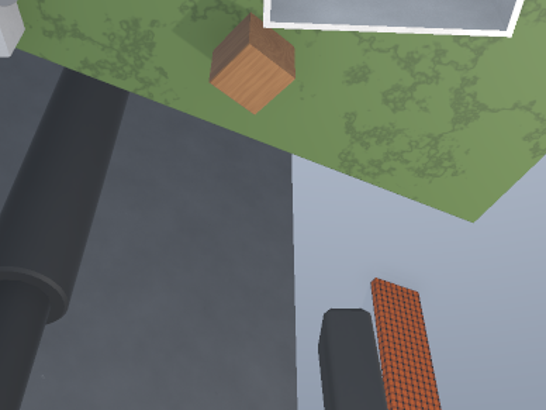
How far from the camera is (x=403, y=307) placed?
2072mm

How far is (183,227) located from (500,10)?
1.892 ft

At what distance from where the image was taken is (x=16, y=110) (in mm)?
839

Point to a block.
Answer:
[252, 64]

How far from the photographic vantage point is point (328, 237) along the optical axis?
1977 mm

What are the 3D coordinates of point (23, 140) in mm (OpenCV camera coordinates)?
(-317, -82, 813)

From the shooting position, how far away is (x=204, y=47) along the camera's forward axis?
42.7 centimetres

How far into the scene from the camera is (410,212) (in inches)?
74.68

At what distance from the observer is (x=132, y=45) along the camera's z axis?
42.6cm

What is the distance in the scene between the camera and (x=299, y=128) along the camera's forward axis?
0.477m

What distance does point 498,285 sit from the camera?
2.131 metres

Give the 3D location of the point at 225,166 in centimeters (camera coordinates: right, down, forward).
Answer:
(-7.0, -5.7, 96.1)
